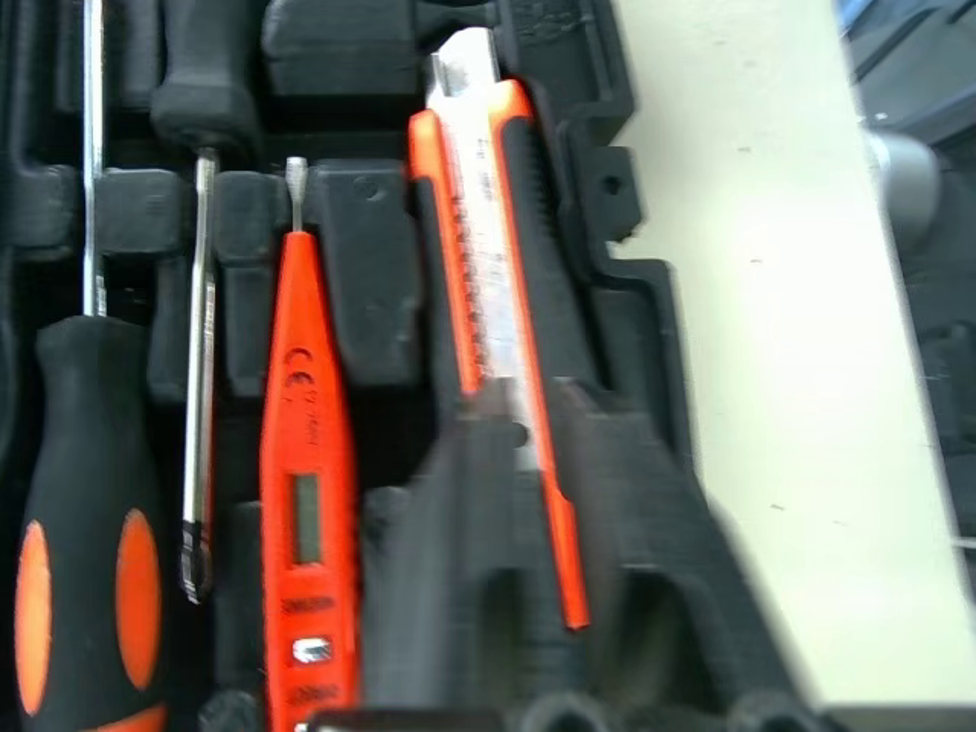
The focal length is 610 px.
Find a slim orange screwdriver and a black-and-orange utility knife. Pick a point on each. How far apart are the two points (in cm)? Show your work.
Slim orange screwdriver: pixel (299, 458), depth ≈ 11.8 cm
Black-and-orange utility knife: pixel (505, 290), depth ≈ 12.8 cm
Difference across the image ≈ 5.3 cm
Depth difference = 12.8 - 11.8 = 1.0 cm
Straight-line distance = √(difference across the image² + depth difference²) = √(5.3² + 1.0²) = 5.4 cm
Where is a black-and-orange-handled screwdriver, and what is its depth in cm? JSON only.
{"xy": [84, 534], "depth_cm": 10.8}
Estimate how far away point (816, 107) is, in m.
0.184
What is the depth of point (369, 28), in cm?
14.3
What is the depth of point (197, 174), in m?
0.131
